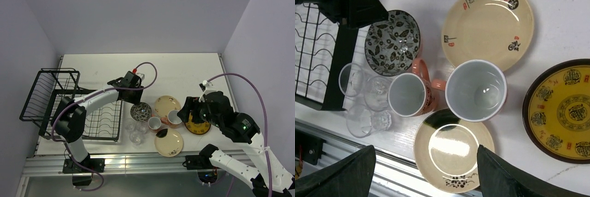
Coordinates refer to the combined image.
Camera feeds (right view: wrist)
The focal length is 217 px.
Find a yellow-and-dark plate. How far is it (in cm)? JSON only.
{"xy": [566, 117], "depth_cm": 33.0}
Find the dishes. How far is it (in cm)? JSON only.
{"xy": [426, 153], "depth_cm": 42.2}
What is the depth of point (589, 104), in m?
0.32
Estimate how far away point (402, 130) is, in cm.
44.8
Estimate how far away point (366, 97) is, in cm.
45.9
